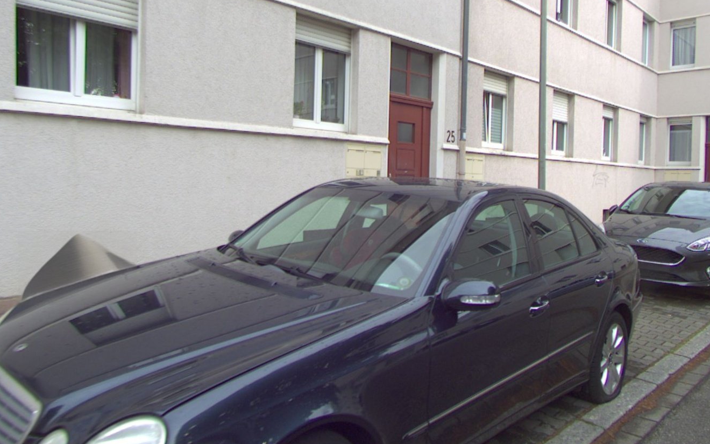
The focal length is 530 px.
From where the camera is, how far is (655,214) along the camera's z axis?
7552 millimetres

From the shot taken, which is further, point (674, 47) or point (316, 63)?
point (674, 47)

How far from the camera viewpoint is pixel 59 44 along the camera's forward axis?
5325 millimetres

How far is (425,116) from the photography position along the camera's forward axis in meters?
9.06

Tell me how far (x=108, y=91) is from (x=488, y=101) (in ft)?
24.9

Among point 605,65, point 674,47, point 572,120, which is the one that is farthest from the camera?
point 674,47

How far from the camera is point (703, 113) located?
1698 cm

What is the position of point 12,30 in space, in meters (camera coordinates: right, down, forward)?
(-3.33, -1.78, 4.92)

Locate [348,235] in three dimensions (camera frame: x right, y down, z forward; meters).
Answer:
(-0.05, 0.09, 3.81)

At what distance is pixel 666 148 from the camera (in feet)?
58.3

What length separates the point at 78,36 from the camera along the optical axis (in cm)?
506

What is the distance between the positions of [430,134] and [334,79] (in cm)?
191

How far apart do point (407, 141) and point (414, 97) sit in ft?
2.37

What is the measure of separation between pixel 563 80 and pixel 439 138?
510 cm

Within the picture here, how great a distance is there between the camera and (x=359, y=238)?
385 cm

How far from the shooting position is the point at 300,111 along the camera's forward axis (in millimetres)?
7349

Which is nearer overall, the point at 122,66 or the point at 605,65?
the point at 122,66

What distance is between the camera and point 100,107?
5.27 metres

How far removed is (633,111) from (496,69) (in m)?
7.49

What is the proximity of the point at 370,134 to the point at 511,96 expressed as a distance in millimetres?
4566

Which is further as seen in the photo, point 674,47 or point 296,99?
point 674,47

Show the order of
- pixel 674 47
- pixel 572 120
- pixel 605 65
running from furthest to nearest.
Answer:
pixel 674 47, pixel 605 65, pixel 572 120

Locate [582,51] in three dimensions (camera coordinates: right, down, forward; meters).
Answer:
(5.59, -4.02, 13.17)
